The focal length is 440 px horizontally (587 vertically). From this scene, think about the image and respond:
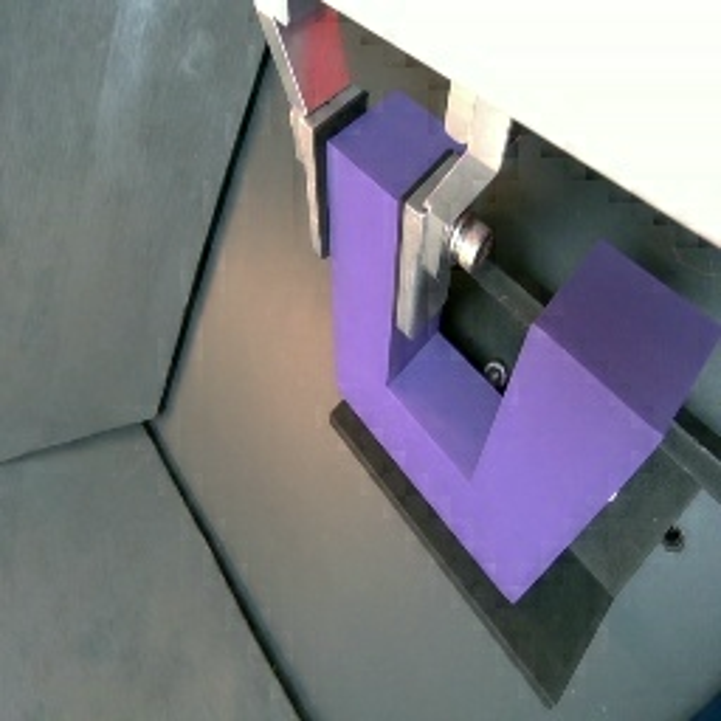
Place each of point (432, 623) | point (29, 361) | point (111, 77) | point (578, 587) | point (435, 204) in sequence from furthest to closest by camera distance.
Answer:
point (29, 361) > point (111, 77) > point (432, 623) > point (578, 587) > point (435, 204)

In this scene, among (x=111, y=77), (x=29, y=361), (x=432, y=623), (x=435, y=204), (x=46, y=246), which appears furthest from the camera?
(x=29, y=361)

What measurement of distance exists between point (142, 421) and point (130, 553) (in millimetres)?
73

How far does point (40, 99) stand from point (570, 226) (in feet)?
0.98

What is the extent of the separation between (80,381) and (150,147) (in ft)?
0.48

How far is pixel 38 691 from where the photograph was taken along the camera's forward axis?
281mm

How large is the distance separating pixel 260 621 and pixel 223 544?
0.05m

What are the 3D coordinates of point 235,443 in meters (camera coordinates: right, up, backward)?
(-0.080, -0.043, -0.298)

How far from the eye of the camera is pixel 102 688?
27.8cm

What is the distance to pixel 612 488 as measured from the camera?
0.10m

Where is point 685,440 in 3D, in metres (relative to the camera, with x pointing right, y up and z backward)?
(0.090, -0.016, -0.117)

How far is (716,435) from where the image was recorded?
0.487ft

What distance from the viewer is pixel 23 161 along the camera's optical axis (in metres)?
0.27

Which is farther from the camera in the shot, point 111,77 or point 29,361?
point 29,361

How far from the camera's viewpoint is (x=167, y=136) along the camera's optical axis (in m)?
0.27

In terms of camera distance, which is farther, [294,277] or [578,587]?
[294,277]

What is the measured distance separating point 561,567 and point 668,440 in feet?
0.22

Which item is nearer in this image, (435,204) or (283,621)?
(435,204)

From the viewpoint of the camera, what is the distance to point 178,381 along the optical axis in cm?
33.3

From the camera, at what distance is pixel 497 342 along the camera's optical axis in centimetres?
18.7

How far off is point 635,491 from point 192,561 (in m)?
0.27

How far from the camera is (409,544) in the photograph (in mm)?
224

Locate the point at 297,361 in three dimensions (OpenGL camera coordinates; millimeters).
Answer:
(-33, -1, -262)
